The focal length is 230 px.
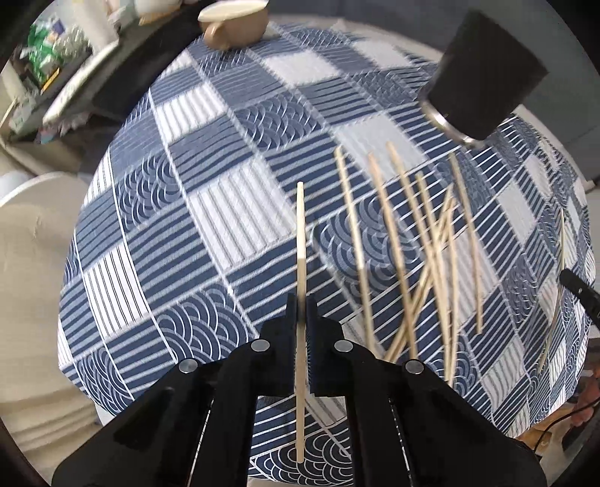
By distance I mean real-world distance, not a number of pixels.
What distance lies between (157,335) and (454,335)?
285 millimetres

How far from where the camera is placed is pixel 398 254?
0.19 meters

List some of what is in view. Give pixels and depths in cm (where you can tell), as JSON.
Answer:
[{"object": "tan mug", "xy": [233, 22]}, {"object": "blue-and-white patterned tablecloth", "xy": [224, 209], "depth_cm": 19.9}]

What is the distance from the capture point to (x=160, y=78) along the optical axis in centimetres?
24.6

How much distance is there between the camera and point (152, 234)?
0.19 metres

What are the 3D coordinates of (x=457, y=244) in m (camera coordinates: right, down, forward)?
(0.167, 0.001, 0.202)

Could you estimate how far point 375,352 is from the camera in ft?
0.57

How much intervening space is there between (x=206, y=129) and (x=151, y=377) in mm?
263

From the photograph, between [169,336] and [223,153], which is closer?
[169,336]

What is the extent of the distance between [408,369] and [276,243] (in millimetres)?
149

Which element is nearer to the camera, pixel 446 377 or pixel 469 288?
pixel 446 377

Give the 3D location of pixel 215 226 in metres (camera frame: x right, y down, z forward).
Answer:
(-0.073, -0.016, 0.195)

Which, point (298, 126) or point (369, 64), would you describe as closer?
point (298, 126)

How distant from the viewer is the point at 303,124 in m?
0.23

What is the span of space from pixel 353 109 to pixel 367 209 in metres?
0.13

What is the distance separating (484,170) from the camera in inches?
9.01

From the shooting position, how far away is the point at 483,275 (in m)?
0.20

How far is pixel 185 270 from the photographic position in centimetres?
18.5
